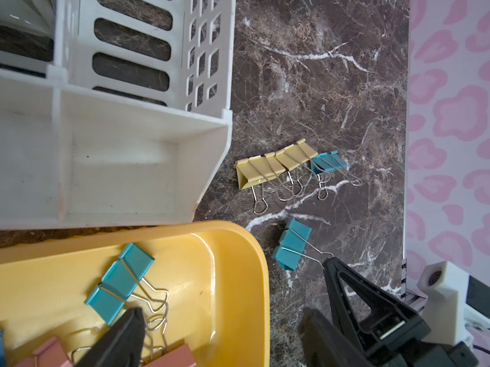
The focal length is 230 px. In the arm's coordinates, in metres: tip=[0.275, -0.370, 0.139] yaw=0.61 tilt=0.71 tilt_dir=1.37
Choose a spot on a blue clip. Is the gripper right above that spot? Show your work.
Blue clip: pixel (117, 281)
Where the gripper would land: (152, 257)
Error right in the image ~ -0.025 m
Error up in the image ~ -0.014 m
Image right, in the arm's axes = (cos(yaw), sin(yaw)) = (cos(0.61), sin(0.61)) = (0.820, 0.573)
Image up, in the arm's axes = (-sin(yaw), cos(yaw)) = (-0.573, 0.820)
Move = error right * image right + error up * image up = -0.025 * (0.820, 0.573) + (-0.014) * (-0.573, 0.820) = (-0.012, -0.026) m
New position = tip + move = (0.275, -0.370) + (-0.012, -0.026) = (0.263, -0.396) m
Length of the move = sqrt((-0.012)**2 + (-0.026)**2) = 0.029 m
Lined up (within 0.02 m)? 0.029 >= 0.02, so no
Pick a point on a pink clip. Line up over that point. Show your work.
Pink clip: pixel (175, 365)
Where the gripper would land: (152, 257)
Error right in the image ~ 0.020 m
Error up in the image ~ -0.091 m
Image right, in the arm's axes = (cos(yaw), sin(yaw)) = (cos(0.61), sin(0.61)) = (0.820, 0.573)
Image up, in the arm's axes = (-sin(yaw), cos(yaw)) = (-0.573, 0.820)
Move = error right * image right + error up * image up = 0.020 * (0.820, 0.573) + (-0.091) * (-0.573, 0.820) = (0.069, -0.063) m
New position = tip + move = (0.275, -0.370) + (0.069, -0.063) = (0.344, -0.433) m
Length of the move = sqrt(0.069**2 + (-0.063)**2) = 0.093 m
Lined up to begin with (within 0.02 m)? 0.093 >= 0.02, so no
